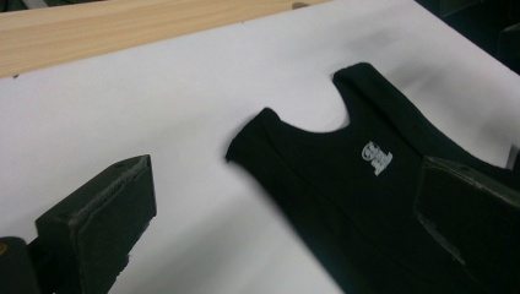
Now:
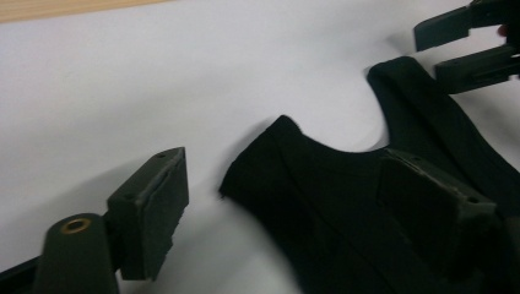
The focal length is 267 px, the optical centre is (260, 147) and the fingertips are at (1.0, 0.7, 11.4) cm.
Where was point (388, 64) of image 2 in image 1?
[348, 69]
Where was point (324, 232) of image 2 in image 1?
[300, 184]
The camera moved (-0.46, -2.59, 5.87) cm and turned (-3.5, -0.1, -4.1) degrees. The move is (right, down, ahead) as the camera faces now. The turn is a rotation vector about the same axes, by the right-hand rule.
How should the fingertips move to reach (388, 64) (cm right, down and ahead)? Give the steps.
In image 1: (348, 69)
Lens distortion: small
Corrected for the turn = (348, 69) rotated by (3.5, 0.1, 4.1) degrees = (356, 58)
Disparity in x = 356 − 388 = -32 px
Pixels from centre = 356 − 260 = 96 px
Depth = (focal length × move right − pixels from centre × move ahead) / disparity = (267 × (-0.46) − 96 × 5.87) / (-32) = (-122.82 − 563.52) / (-32) = -686.34 / (-32) = 21.4 cm
Right of the camera = (x − centre x) × depth / focal length = (388 − 260) × 21.4 / 267 = 10.3 cm
Down from the camera = (y − centre y) × depth / focal length = (64 − 147) × 21.4 / 267 = -6.7 cm
Offset = (right, down, depth) − fingertips = (10.3, -6.7, 21.4) − (1.0, 0.7, 11.4) = (9.3, -7.4, 10.0) cm
Between the fingers? no
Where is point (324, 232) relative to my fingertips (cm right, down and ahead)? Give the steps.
In image 1: (300, 184)
Lens distortion: small
Corrected for the turn = (300, 184) rotated by (3.5, 0.1, 4.1) degrees = (298, 170)
Disparity in y = 170 − 232 = -62 px
Pixels from centre = 170 − 147 = 23 px
Depth = (focal length × move down − pixels from centre × move ahead) / disparity = (267 × (-2.59) − 23 × 5.87) / (-62) = (-691.53 − 135.01) / (-62) = -826.54 / (-62) = 13.3 cm
Right of the camera = (x − centre x) × depth / focal length = (324 − 260) × 13.3 / 267 = 3.2 cm
Down from the camera = (y − centre y) × depth / focal length = (232 − 147) × 13.3 / 267 = 4.2 cm
Offset = (right, down, depth) − fingertips = (3.2, 4.2, 13.3) − (1.0, 0.7, 11.4) = (2.2, 3.5, 1.9) cm
Between the fingers? no
